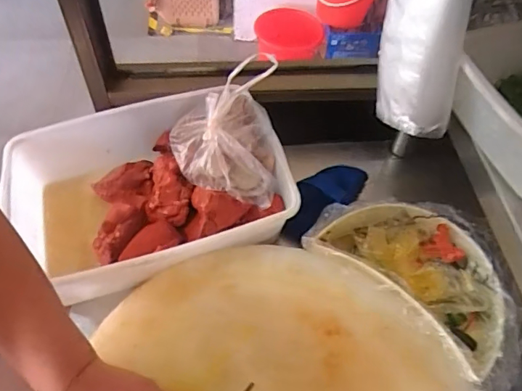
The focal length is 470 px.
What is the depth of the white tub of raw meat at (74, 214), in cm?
70.7
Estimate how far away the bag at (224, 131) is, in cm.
69.5
